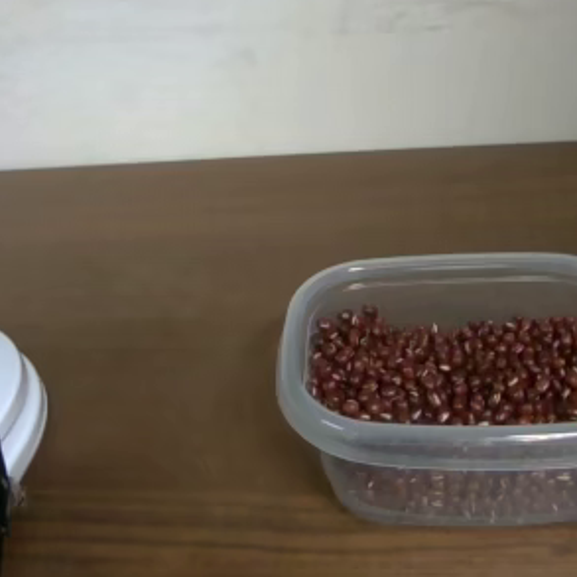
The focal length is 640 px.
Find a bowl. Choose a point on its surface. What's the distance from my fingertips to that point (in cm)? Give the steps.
Where the fingertips would meet: pixel (319, 464), depth ≈ 9.5 cm
Bowl: pixel (416, 475), depth ≈ 24.2 cm
Forward = object depth − fingertip depth = 24.2 − 9.5 = 14.7 cm
Right of the fingertips ≈ 3.6 cm
Down from the fingertips ≈ 5.9 cm
Straight-line distance = √(forward² + right² + down²) = √(14.7² + 3.6² + 5.9²) = 16.2 cm
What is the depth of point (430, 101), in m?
0.606
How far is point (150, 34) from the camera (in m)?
0.580
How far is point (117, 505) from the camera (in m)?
0.291
